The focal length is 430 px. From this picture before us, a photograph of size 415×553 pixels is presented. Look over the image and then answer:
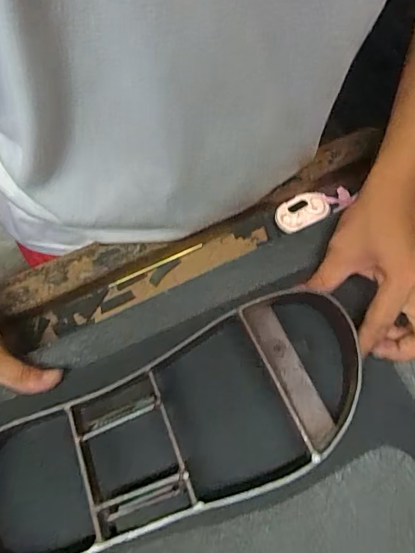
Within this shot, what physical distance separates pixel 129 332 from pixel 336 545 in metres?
0.22

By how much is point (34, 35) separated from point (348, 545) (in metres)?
0.38

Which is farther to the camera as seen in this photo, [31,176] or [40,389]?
[40,389]

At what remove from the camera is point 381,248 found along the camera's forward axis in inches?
13.28

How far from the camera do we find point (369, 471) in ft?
1.10

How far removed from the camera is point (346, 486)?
334 mm

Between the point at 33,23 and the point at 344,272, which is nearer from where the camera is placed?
the point at 33,23

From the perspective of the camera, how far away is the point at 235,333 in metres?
0.36

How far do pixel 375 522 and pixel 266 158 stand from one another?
281mm

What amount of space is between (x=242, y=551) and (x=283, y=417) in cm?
9.4

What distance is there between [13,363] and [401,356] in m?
0.30

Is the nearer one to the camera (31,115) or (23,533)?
(31,115)

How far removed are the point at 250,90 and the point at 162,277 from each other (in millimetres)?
245

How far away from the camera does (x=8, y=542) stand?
309 millimetres

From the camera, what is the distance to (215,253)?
18.23 inches

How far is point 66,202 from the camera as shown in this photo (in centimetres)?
33.5

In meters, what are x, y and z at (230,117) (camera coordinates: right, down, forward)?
(0.015, -0.101, 0.262)

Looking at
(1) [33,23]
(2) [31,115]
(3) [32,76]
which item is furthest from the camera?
(2) [31,115]

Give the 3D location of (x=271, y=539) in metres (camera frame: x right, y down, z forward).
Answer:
(0.046, 0.186, 0.321)

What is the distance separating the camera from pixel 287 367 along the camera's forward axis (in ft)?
1.07

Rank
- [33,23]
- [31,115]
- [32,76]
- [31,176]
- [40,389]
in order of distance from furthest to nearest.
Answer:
[40,389] > [31,176] > [31,115] > [32,76] > [33,23]

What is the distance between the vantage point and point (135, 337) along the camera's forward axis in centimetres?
37.4

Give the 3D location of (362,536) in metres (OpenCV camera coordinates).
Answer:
(0.111, 0.185, 0.322)
